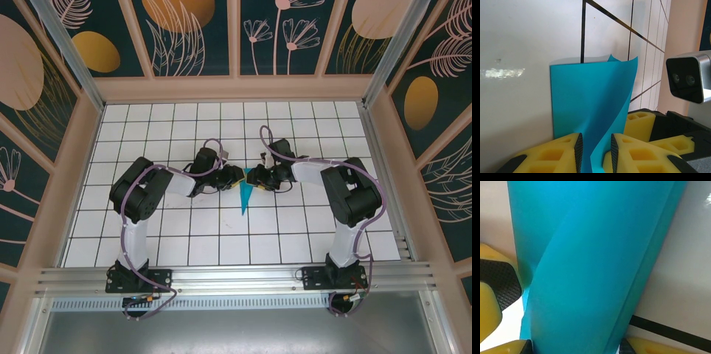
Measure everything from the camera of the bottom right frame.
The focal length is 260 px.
The paper at (598, 259) sits 4 centimeters from the gripper's fingertips.
